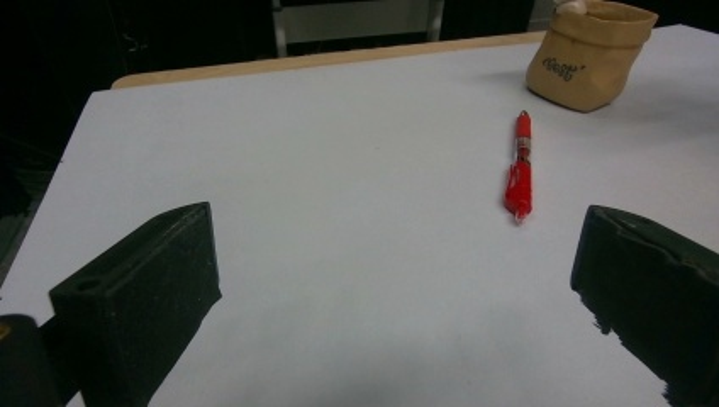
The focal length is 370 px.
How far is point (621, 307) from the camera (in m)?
0.08
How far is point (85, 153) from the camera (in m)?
0.28
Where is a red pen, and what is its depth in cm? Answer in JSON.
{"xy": [519, 170], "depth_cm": 24.7}
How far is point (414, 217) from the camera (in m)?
0.23
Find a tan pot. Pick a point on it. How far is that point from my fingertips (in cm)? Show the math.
Where the fingertips would meet: at (391, 228), depth ~ 11.4 cm
Tan pot: at (589, 55), depth ~ 31.0 cm
Forward = object depth - fingertip depth = 31.0 - 11.4 = 19.6 cm
Right of the fingertips ~ 18.6 cm
Down from the fingertips ~ -13.4 cm
Total distance = sqrt(forward**2 + right**2 + down**2) = sqrt(19.6**2 + 18.6**2 + (-13.4)**2) = 30.2 cm
